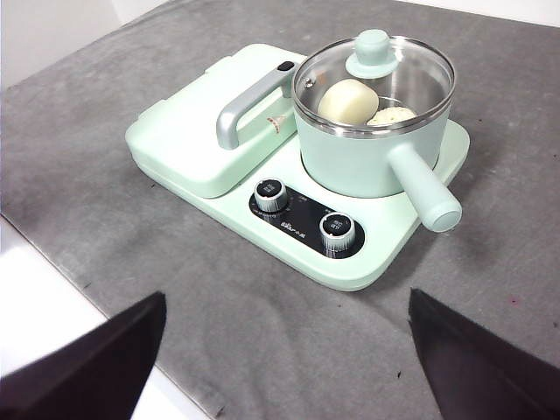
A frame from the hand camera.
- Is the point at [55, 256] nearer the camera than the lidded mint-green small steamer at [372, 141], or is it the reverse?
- The lidded mint-green small steamer at [372, 141].
